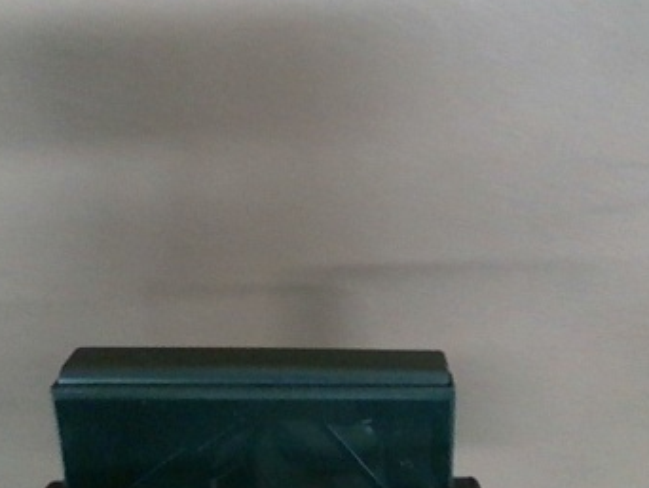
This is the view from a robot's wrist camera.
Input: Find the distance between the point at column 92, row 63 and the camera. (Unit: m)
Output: 0.172 meters
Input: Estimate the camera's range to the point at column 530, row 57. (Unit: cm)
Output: 17.3 centimeters
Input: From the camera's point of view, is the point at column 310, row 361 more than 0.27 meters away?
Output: No
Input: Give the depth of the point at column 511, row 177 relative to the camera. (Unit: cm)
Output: 18.3 centimeters
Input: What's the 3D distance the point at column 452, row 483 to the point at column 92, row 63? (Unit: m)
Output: 0.124 meters
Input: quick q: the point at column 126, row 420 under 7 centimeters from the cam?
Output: No
